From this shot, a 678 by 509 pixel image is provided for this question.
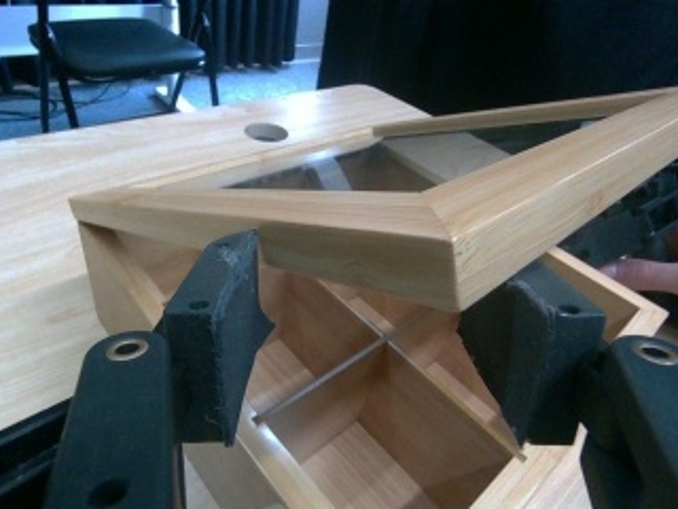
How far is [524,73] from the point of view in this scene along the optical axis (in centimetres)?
130.5

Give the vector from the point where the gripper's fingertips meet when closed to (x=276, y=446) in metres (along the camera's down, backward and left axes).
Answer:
(0.057, -0.040, 0.026)

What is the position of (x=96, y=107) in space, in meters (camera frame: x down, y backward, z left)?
(-0.574, -1.744, 0.945)

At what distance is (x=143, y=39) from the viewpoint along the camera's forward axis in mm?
1216

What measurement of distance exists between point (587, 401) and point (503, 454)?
11.7 centimetres

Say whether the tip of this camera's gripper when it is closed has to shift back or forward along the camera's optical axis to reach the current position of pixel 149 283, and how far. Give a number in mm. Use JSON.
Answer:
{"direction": "forward", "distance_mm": 91}

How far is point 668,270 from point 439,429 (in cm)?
23.0

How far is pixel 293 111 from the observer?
1.894 ft

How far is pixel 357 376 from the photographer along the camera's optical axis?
20.6cm

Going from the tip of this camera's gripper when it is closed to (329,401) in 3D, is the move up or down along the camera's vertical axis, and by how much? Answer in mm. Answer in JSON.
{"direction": "down", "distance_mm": 57}

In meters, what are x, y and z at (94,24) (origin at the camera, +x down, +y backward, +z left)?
(-0.645, -1.252, 0.686)

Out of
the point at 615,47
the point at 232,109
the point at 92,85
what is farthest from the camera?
the point at 92,85

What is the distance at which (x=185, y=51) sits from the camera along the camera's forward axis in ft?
3.930

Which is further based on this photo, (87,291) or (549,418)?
(87,291)

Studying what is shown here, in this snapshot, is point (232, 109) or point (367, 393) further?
point (232, 109)

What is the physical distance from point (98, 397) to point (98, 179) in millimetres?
388

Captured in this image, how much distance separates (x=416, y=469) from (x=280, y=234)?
16.6cm

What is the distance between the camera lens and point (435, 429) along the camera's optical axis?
7.92 inches

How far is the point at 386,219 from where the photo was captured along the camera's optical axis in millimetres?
92

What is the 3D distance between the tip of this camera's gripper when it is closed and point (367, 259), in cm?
2.2

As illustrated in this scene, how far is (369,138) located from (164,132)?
237 millimetres

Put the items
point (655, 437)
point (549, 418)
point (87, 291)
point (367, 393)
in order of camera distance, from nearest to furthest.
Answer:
point (655, 437)
point (549, 418)
point (367, 393)
point (87, 291)

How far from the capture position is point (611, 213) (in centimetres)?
32.4

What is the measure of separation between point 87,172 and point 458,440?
37.2cm

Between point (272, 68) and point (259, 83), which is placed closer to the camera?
point (259, 83)

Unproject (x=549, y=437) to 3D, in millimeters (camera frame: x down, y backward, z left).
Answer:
(31, -80, -36)

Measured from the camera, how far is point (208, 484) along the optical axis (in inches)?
8.21
